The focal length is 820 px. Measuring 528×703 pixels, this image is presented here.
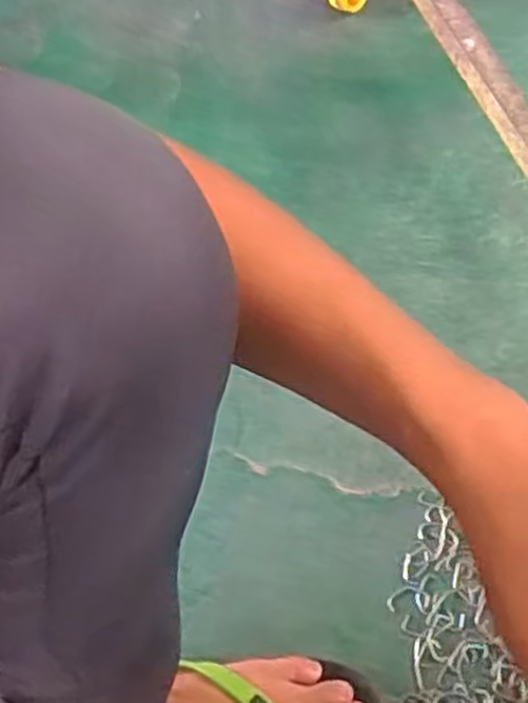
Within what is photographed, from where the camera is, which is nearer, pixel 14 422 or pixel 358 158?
pixel 14 422

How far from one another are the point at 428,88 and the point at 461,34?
0.632 ft

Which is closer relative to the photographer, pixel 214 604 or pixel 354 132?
pixel 214 604

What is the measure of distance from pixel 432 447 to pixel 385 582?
0.426 m

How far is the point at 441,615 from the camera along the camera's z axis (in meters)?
0.653

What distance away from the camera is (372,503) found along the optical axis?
0.710 m

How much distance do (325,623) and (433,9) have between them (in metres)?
0.571

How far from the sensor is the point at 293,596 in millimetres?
687

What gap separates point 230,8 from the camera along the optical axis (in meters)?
1.066

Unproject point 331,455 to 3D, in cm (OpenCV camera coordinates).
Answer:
(6.1, 9.1, 73.6)

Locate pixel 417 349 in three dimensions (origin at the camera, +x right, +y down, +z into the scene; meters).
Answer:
(0.057, -0.001, 0.301)

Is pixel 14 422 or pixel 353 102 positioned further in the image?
pixel 353 102

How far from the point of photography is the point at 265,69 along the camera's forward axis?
1014 millimetres

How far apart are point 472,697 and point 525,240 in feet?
1.437

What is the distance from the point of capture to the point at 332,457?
2.413ft

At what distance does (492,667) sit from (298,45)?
736mm

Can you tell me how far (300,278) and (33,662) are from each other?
234 mm

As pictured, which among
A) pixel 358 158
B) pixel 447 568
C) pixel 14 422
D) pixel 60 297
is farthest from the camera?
pixel 358 158

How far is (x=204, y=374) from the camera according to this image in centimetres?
27.1

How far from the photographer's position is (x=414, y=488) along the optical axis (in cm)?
70.6

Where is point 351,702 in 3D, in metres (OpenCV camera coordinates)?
(0.065, 0.251, 0.607)

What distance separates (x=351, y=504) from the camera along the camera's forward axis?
2.341 feet

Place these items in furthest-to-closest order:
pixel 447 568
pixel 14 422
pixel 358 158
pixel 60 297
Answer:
pixel 358 158 → pixel 447 568 → pixel 14 422 → pixel 60 297
